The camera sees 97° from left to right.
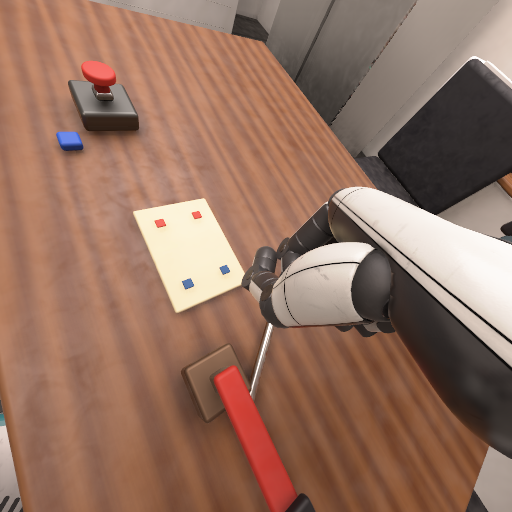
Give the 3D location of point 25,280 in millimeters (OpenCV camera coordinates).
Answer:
(-312, 33, 306)

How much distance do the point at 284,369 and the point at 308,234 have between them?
0.953 feet

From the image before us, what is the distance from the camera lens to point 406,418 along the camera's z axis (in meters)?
0.426

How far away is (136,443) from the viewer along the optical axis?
0.907 ft

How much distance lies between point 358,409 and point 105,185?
0.604m

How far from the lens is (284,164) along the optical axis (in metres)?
0.634

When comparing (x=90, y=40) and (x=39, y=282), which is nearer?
(x=39, y=282)

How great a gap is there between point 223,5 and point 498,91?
2535mm

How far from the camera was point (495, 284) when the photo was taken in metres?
0.062

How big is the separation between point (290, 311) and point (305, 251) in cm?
7.6

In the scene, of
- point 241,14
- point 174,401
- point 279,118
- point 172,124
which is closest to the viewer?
point 174,401

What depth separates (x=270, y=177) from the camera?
0.587 metres

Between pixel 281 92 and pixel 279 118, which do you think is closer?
pixel 279 118

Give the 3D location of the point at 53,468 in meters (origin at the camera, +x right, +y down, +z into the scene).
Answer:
(-0.219, 0.229, 0.244)

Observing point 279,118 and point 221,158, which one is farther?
point 279,118

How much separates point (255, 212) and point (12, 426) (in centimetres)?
47.2

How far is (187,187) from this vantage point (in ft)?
1.559

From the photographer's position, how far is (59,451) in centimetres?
25.1

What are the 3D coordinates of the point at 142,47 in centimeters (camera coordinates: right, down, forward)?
(-31.6, -58.1, 63.0)

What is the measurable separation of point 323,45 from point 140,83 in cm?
150.7

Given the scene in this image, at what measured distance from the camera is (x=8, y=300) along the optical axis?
29.1 centimetres

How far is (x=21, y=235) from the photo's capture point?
328mm

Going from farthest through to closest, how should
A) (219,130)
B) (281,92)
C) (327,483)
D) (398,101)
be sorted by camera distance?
1. (398,101)
2. (281,92)
3. (219,130)
4. (327,483)
